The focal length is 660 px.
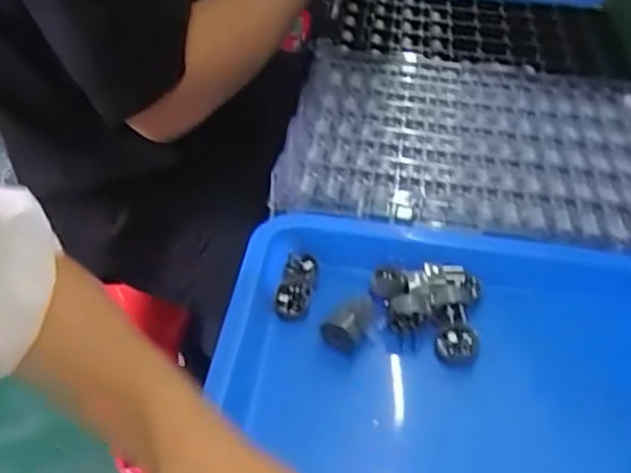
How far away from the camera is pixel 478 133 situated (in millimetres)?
578

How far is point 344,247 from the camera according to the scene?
48.5 cm

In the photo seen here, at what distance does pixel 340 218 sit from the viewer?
1.616ft

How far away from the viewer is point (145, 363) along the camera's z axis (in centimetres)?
31.7

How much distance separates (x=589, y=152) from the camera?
0.565 metres

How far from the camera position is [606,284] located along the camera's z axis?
471 millimetres

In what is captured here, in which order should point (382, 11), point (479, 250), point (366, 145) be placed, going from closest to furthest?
point (479, 250) → point (366, 145) → point (382, 11)

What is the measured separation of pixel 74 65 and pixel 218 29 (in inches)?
18.32

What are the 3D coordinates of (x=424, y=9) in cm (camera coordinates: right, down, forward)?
(13.2, -27.5, 79.8)

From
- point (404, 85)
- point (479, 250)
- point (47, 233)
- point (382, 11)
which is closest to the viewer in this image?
point (47, 233)

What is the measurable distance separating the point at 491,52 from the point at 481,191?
261mm

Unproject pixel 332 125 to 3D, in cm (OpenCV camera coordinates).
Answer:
(1.5, -9.8, 58.3)

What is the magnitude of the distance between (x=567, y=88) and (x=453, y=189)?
8.32 inches

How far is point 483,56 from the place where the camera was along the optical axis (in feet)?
2.291

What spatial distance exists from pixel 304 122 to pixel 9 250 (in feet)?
0.940

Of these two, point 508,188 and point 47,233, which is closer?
point 47,233

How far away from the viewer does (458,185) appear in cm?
52.3

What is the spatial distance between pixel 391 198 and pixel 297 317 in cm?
12.3

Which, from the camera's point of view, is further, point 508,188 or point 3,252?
point 508,188

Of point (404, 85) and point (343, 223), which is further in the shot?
point (404, 85)

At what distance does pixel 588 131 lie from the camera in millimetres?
593

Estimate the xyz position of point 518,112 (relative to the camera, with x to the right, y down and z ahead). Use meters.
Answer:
(0.184, -0.112, 0.599)

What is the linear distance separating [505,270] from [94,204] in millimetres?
459
